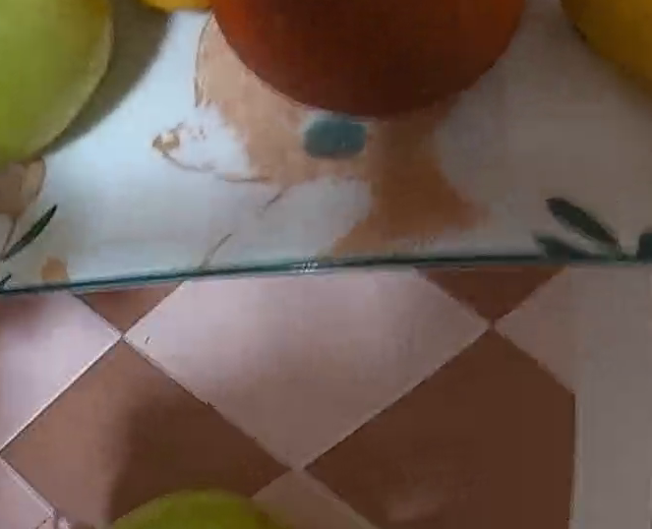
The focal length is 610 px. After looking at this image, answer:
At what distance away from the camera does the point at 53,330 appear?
5.53 inches

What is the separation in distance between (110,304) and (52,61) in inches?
2.38

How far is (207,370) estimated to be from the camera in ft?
0.431

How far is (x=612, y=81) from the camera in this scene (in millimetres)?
118

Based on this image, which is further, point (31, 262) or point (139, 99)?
point (139, 99)

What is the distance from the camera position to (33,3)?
10.1cm

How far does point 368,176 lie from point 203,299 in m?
0.046

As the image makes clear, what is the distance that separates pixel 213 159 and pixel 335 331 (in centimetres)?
4.5

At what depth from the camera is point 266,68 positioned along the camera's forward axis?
3.96 inches

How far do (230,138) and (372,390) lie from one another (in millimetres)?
62

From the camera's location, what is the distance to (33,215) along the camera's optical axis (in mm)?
133

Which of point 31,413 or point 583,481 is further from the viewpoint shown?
point 31,413

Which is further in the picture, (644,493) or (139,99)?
(139,99)

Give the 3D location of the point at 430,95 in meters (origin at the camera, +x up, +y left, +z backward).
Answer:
(0.029, -0.018, -0.100)

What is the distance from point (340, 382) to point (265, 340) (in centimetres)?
1.9

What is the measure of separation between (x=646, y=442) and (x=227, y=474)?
0.304 feet

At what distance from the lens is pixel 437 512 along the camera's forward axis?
0.383ft

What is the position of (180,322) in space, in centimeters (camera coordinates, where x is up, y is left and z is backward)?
(-1.3, 3.3, -13.4)

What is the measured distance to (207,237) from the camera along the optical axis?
0.374 ft

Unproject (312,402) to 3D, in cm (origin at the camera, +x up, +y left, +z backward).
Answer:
(-2.9, 0.3, -12.6)

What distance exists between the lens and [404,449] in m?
0.121
